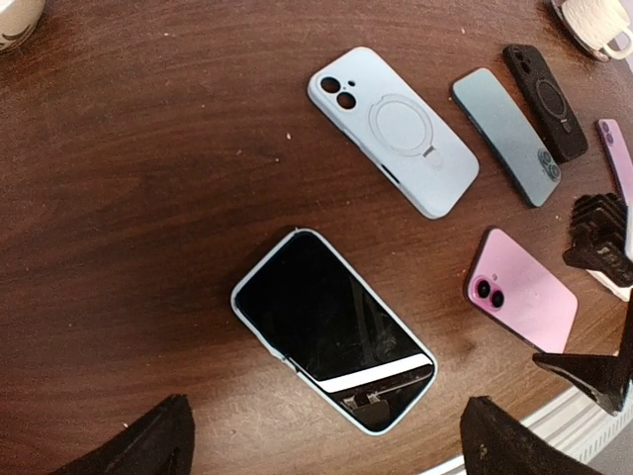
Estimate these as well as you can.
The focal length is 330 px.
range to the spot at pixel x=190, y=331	208 millimetres
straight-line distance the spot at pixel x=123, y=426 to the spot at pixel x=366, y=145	276 millimetres
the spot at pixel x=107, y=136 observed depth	209 millimetres
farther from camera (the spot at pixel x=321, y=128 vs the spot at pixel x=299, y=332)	the spot at pixel x=321, y=128
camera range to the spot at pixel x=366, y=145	241 millimetres
